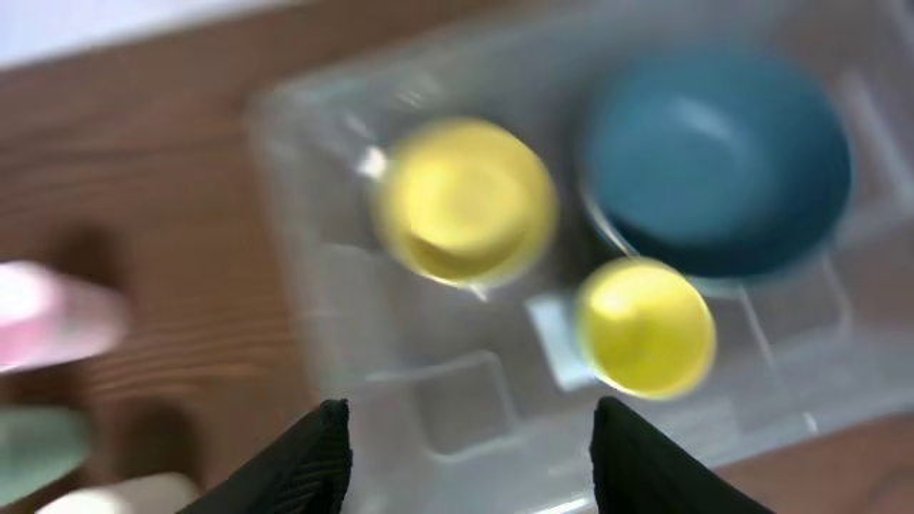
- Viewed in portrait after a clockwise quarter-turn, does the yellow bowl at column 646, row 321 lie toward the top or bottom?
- bottom
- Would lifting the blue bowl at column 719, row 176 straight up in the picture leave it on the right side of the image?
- yes
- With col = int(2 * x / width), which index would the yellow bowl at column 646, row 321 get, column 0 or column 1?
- column 1
